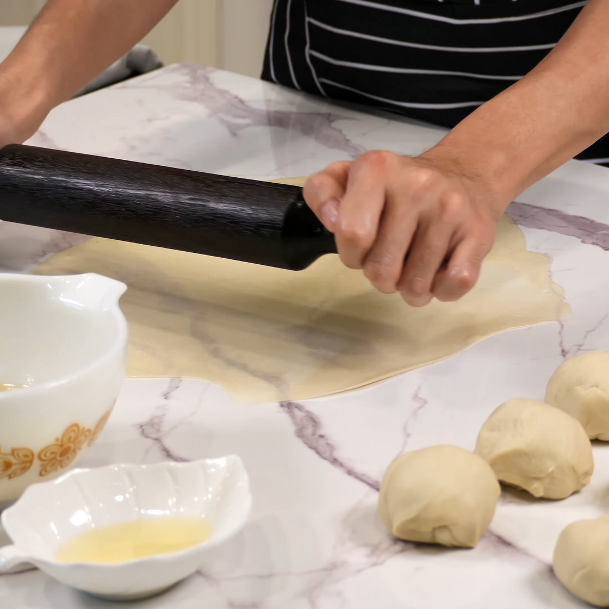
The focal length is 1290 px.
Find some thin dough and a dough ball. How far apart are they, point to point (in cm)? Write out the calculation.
Thin dough: at (303, 316), depth ≈ 92.6 cm
Dough ball: at (439, 496), depth ≈ 67.7 cm
Offset in the image plane ≈ 12.6 cm
Depth offset = 92.6 - 67.7 = 24.9 cm
Distance = √(offset in the image plane² + depth offset²) = √(12.6² + 24.9²) = 27.9 cm
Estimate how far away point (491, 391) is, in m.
0.832
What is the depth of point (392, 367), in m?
0.860
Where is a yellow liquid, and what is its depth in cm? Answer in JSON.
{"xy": [134, 539], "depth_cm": 65.7}
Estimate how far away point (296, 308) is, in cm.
93.8
